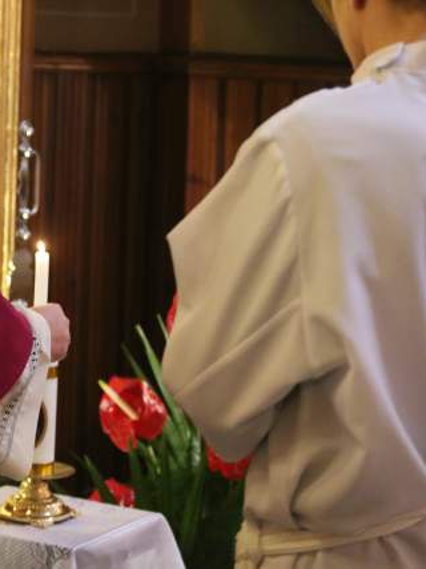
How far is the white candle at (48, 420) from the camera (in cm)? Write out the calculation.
Endpoints: (52, 364), (43, 464)
Actual span ≈ 18.8 cm
Span in pixels = √((52 - 43)² + (464 - 364)²) = 100 px
Focal length ≈ 1330 px
Depth = focal length × actual span / span in pixels = 1330 × 18.8 / 100 = 250.0 cm
